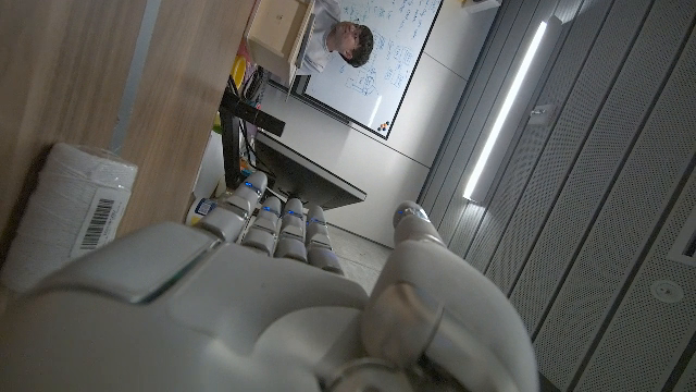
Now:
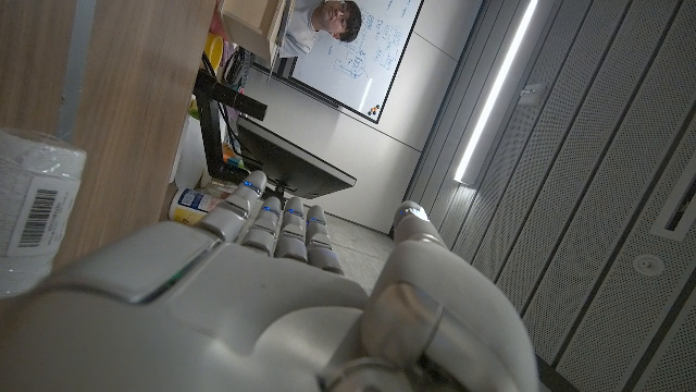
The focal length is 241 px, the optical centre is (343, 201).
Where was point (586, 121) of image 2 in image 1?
[598, 142]
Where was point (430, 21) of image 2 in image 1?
[440, 42]
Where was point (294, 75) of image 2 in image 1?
[307, 92]
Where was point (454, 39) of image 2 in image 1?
[463, 60]
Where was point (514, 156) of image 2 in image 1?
[525, 175]
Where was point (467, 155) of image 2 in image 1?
[476, 172]
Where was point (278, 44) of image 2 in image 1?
[298, 65]
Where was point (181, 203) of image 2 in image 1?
[197, 211]
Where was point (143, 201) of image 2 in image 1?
[168, 210]
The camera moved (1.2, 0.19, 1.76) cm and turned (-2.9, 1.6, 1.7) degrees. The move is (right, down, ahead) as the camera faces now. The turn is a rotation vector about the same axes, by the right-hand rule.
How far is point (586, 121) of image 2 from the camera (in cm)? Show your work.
Match in image 1: (598, 142)
Lens distortion: small
Corrected for the turn = (598, 142) rotated by (2.9, -1.6, -1.7) degrees = (586, 123)
Shift in y = 123 - 121 = 2 px, too small to triangulate
Depth by eye ~ 122.5 cm
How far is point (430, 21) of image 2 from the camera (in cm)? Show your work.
Match in image 1: (440, 42)
Lens distortion: small, but non-square pixels can throw off triangulation
Depth by eye ~ 217.5 cm
